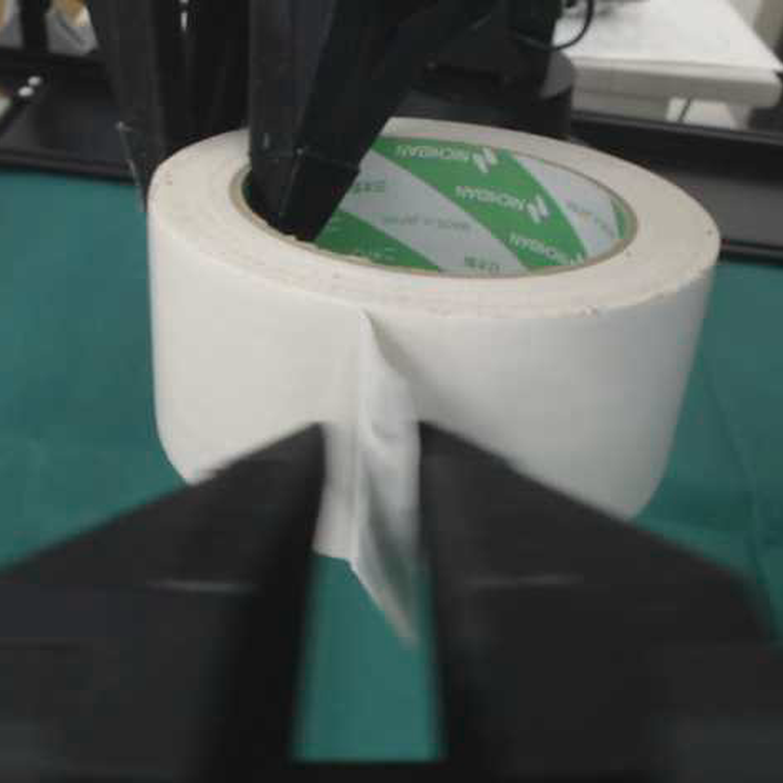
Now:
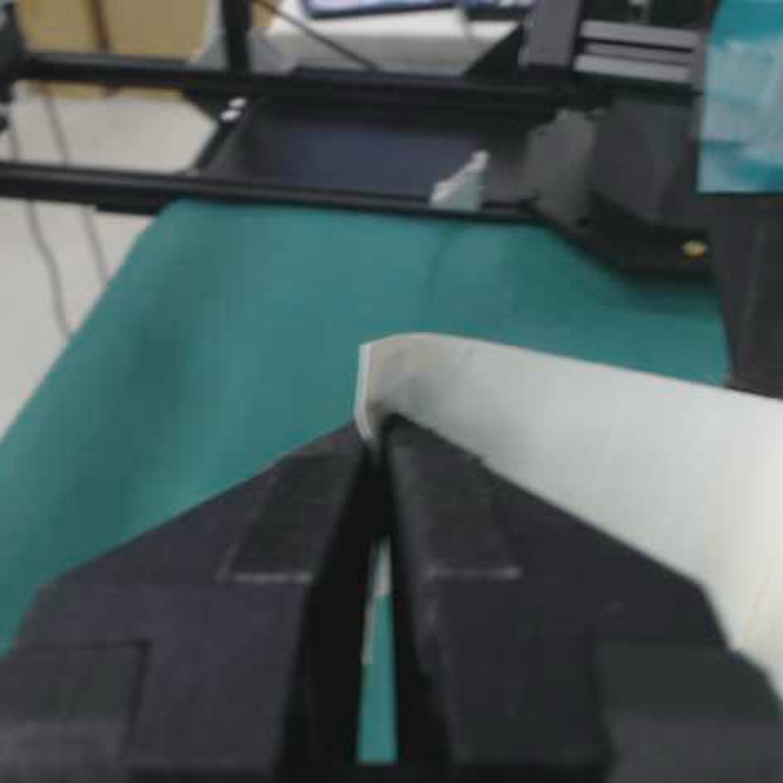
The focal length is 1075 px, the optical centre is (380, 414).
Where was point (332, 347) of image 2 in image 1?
[108, 303]
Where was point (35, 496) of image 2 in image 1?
out of view
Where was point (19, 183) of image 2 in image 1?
out of view
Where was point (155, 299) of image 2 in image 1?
out of view
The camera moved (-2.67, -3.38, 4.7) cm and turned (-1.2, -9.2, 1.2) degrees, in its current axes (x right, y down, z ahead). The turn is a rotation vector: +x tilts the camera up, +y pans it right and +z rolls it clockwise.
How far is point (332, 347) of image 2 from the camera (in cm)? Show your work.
In image 1: (108, 303)
Lens distortion: small
Corrected for the turn = (108, 303) rotated by (1.2, 9.2, -1.2) degrees = (283, 287)
Shift in y = 287 - 347 = -60 px
Pixels from centre = 287 - 414 = -127 px
Depth = (focal length · move down - pixels from centre · move ahead) / shift = (1075 · (-3.38) - (-127) · 4.7) / (-60) = (-3633.5 - (-596.9)) / (-60) = -3036.6 / (-60) = 50.6 cm
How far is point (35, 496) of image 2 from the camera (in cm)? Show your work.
In image 1: out of view, so can't triangulate
Estimated depth ≈ 43.2 cm
